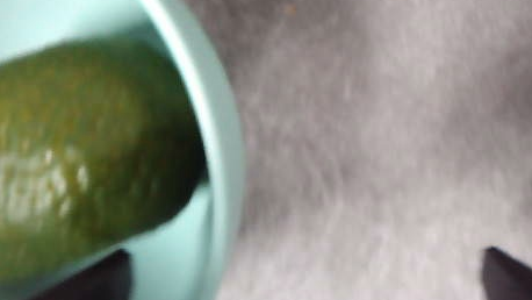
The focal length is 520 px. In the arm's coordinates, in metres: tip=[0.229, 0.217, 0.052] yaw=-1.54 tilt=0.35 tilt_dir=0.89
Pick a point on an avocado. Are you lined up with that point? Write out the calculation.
Avocado: at (65, 151)
Spot straight below the gripper: (333, 229)
Offset right in the picture ≈ -0.039 m
Offset up in the picture ≈ 0.030 m
Picture right, in the arm's axes = (cos(yaw), sin(yaw)) = (cos(-1.54), sin(-1.54)) = (0.031, -1.000)
Picture up, in the arm's axes = (-sin(yaw), cos(yaw)) = (1.000, 0.031)
Move = offset right * picture right + offset up * picture up = -0.039 * (0.031, -1.000) + 0.030 * (1.000, 0.031) = (0.029, 0.040) m
Goal = tip + move = (0.229, 0.217) + (0.029, 0.040) = (0.258, 0.257) m
Length of the move = sqrt(0.029^2 + 0.040^2) = 0.049 m
Lined up (within 0.02 m)? 0.049 >= 0.02, so no
